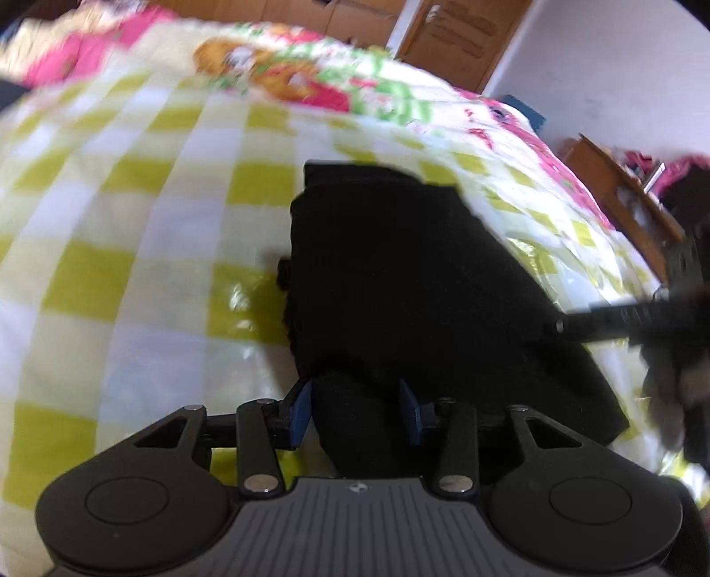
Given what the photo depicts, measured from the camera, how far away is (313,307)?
6.25 inches

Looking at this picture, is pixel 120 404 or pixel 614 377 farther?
pixel 614 377

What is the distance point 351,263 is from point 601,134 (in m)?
2.34

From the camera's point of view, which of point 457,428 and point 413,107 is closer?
point 457,428

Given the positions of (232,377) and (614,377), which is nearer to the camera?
(232,377)

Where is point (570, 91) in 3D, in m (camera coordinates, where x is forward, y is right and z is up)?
(1.657, 1.542, 1.574)

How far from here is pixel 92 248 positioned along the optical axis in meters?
0.16

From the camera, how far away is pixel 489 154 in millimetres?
557

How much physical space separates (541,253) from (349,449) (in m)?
0.37

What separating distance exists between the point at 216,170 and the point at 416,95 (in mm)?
660

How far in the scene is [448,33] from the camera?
6.391 feet

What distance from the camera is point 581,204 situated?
71.1cm

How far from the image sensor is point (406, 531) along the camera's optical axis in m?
0.05

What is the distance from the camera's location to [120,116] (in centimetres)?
25.4

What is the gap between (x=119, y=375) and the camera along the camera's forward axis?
13.3 cm

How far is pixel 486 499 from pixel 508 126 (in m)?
1.25

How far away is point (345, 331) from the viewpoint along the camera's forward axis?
158 millimetres

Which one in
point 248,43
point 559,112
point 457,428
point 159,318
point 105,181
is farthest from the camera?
point 559,112

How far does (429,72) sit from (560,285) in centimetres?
275.7

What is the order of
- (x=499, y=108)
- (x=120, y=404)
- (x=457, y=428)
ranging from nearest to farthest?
1. (x=457, y=428)
2. (x=120, y=404)
3. (x=499, y=108)

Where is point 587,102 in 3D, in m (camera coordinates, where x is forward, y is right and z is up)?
(1.545, 1.576, 1.410)

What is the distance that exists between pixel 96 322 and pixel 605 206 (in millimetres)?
1734

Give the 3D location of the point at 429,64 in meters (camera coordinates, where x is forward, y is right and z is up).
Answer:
(2.192, 0.592, 2.042)
